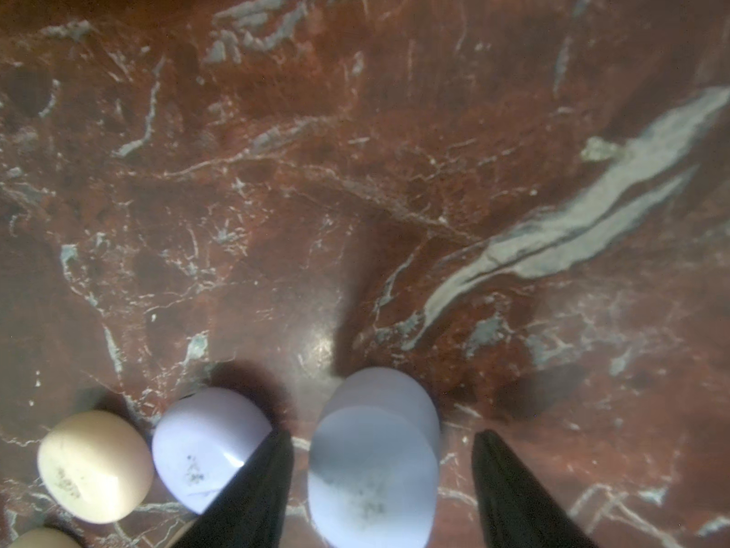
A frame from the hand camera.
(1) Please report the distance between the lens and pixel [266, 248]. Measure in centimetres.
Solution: That's 10.9 centimetres.
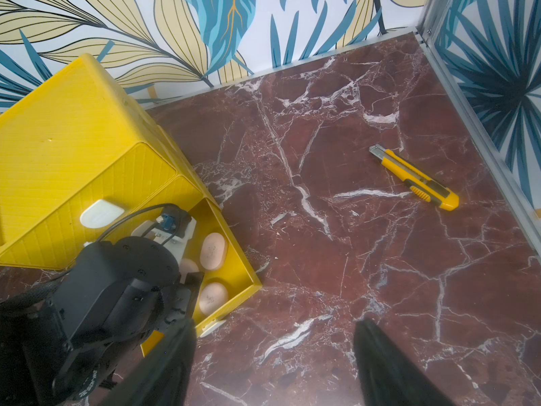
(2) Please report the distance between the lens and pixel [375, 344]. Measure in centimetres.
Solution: That's 7.8 centimetres.
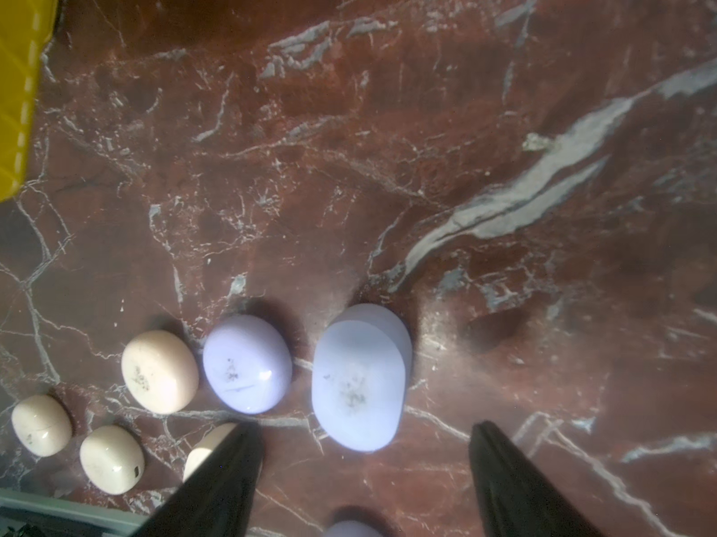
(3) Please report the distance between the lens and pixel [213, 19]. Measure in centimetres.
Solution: That's 13.3 centimetres.
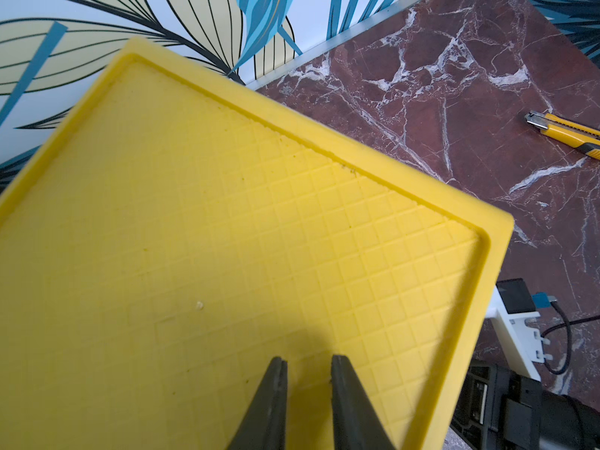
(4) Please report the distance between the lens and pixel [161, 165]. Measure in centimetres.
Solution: That's 12.6 centimetres.
